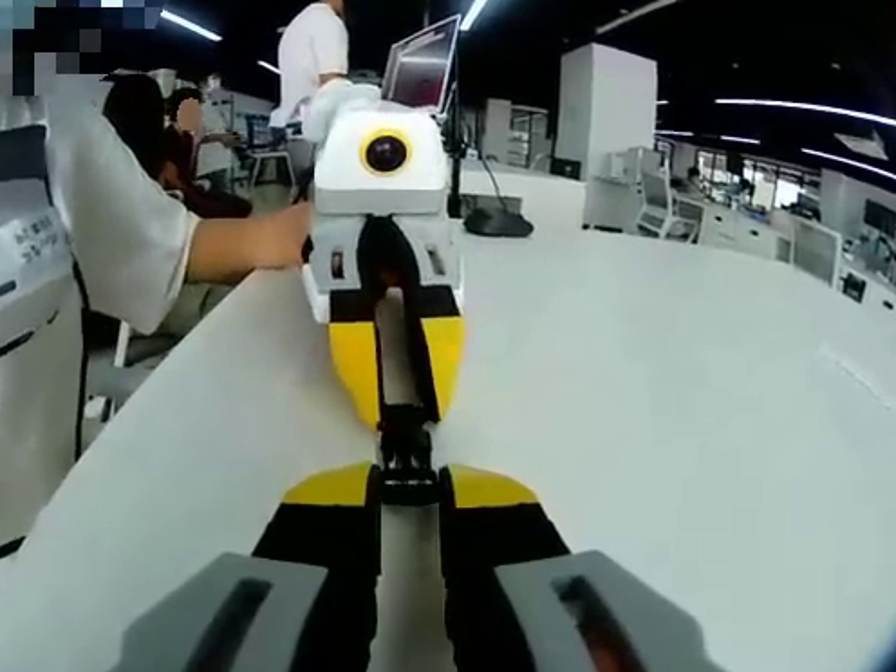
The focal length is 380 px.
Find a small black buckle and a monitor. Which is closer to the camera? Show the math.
Small black buckle: pixel (407, 450), depth: about 13.8 cm
Monitor: pixel (420, 65), depth: about 79.2 cm
Compare the depths: 13.8 < 79.2
Answer: small black buckle
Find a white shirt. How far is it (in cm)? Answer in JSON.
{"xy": [315, 42], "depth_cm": 88.5}
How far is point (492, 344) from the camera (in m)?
0.24
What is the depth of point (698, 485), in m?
0.12
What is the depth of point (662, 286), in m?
0.36
